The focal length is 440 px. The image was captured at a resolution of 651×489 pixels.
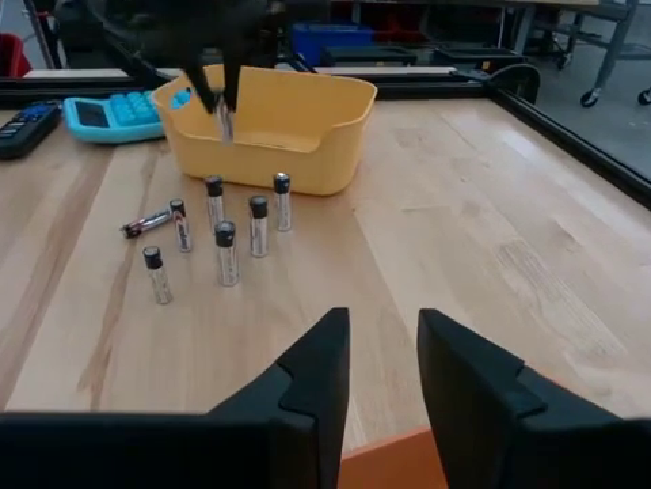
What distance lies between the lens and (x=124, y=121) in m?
0.489

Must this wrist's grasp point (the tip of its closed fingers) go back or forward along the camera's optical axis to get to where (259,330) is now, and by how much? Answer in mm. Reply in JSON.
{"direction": "forward", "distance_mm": 176}

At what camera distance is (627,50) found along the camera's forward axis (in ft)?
9.570

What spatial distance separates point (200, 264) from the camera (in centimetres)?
33.7

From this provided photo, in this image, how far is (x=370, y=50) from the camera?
216.7cm

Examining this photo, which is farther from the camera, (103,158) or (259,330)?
(103,158)

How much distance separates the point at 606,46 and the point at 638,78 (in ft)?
2.943

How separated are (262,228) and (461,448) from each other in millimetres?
272

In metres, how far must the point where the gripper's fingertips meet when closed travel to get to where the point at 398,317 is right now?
0.194

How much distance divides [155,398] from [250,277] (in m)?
0.109

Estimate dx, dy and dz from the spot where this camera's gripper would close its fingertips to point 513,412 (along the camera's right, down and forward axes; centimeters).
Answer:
(1.0, 0.4, -5.0)

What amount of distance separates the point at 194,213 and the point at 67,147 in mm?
208

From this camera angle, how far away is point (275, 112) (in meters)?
0.519

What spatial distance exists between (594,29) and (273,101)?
3.706 meters

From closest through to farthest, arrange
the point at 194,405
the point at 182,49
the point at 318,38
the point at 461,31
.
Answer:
the point at 194,405, the point at 182,49, the point at 318,38, the point at 461,31

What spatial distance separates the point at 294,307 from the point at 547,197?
0.958 ft

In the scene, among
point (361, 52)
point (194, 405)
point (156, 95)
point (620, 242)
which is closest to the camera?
point (194, 405)

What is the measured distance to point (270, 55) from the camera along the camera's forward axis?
58.1cm

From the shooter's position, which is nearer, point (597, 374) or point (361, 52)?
point (597, 374)

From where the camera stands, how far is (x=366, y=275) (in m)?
0.332

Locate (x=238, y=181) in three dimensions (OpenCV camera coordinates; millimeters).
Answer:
(-84, -61, 430)

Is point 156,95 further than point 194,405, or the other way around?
point 156,95

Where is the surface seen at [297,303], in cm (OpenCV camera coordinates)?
(-1.9, 4.1, 30.5)

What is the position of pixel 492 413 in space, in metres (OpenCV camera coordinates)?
(0.025, 0.025, 0.063)

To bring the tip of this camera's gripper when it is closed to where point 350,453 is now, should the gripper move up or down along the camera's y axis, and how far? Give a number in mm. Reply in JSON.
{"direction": "down", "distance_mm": 61}

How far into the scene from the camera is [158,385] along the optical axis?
0.250 m

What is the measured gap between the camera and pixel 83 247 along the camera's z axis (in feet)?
1.140
